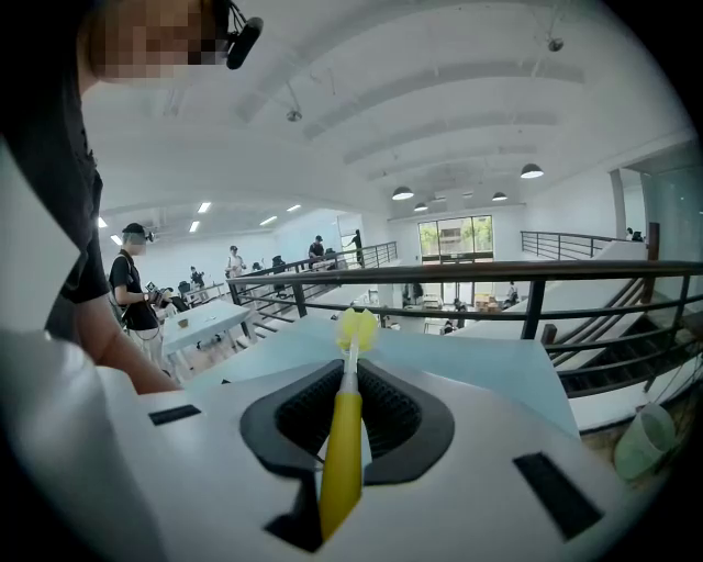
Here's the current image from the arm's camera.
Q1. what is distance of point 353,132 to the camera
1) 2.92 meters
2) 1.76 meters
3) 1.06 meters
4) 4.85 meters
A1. 1

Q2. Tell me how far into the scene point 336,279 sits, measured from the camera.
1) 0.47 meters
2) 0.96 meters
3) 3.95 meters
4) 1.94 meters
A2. 2

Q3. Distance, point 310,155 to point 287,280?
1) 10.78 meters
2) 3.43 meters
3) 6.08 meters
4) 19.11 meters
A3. 2

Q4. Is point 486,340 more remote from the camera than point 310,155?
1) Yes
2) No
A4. 2

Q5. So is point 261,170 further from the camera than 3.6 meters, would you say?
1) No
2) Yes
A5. 1

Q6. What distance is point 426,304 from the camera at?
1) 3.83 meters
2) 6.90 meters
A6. 2

